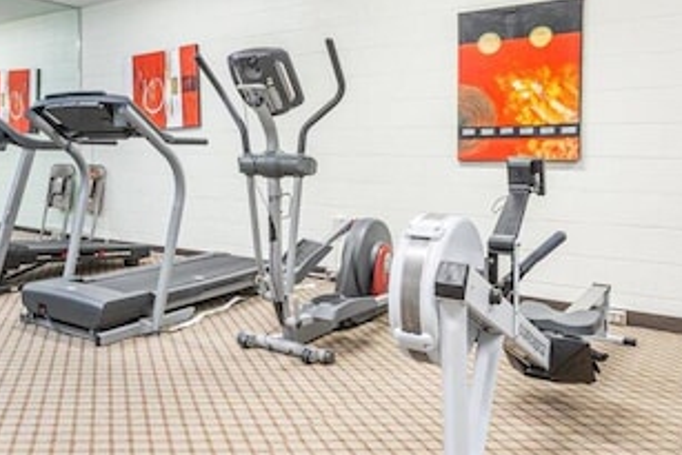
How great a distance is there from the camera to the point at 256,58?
348 cm

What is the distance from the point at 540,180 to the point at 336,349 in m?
1.63

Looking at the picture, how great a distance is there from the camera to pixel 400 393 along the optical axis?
3.38m

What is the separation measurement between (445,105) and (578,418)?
2.96m

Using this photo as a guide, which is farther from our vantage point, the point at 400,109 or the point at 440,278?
the point at 400,109

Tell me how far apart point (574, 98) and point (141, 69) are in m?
4.34

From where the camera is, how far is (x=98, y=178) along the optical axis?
25.0 feet

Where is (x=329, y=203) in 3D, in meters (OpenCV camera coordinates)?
(-0.13, -0.22, 6.13)

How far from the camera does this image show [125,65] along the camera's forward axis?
24.1ft

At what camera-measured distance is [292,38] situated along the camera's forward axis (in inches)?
247

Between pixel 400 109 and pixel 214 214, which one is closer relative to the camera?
pixel 400 109

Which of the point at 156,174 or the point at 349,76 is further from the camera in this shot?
the point at 156,174

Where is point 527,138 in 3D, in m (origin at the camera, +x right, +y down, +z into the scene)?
(1.27, -0.63, 5.21)

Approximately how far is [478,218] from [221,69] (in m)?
2.96

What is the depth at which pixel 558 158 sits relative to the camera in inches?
203

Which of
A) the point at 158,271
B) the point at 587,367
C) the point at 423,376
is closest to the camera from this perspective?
the point at 587,367

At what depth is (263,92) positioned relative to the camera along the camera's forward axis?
142 inches

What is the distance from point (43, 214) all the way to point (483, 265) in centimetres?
677

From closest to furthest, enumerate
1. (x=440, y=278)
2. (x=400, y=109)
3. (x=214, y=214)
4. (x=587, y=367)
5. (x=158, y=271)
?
(x=440, y=278), (x=587, y=367), (x=158, y=271), (x=400, y=109), (x=214, y=214)

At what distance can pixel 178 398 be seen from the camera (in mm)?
3102

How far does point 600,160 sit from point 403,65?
165 cm

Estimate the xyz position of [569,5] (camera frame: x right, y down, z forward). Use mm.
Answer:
(1495, -1507, 5040)

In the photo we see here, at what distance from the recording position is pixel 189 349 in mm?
3916
